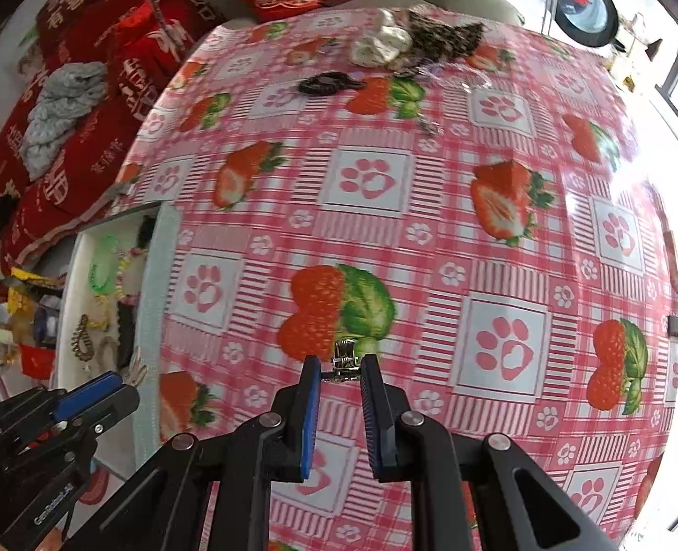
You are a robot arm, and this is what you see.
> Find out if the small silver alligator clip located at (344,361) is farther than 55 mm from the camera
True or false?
true
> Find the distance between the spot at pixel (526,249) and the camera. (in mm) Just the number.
194
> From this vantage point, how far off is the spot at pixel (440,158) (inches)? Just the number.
9
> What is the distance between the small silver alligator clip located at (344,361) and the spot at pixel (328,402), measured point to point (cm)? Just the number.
9
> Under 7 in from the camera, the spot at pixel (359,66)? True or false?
false
